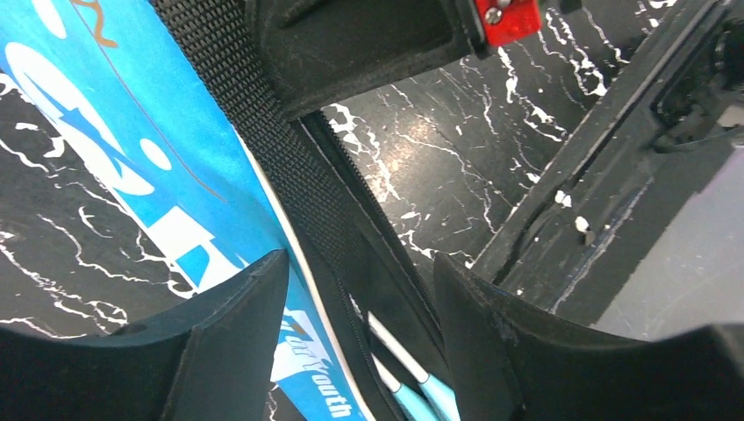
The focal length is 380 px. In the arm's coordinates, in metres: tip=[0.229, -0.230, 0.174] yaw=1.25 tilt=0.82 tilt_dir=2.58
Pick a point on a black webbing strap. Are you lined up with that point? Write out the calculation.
Black webbing strap: at (205, 22)
Where the gripper would land if lowered vertically: (357, 257)
Gap right in the image ≈ -0.051 m
Gap up in the image ≈ 0.075 m
Image right, in the arm's axes = (cos(yaw), sin(yaw)) = (cos(1.25), sin(1.25)) = (0.315, 0.949)
Image up, in the arm's axes = (-sin(yaw), cos(yaw)) = (-0.949, 0.315)
Move = gap right × image right + gap up × image up = -0.051 × (0.315, 0.949) + 0.075 × (-0.949, 0.315) = (-0.087, -0.025) m
Target = tip + move = (0.229, -0.230) + (-0.087, -0.025) = (0.142, -0.255) m
Length of the move = √((-0.087)² + (-0.025)²) = 0.091 m
Lined up (within 0.02 m)? 0.091 ≥ 0.02, so no
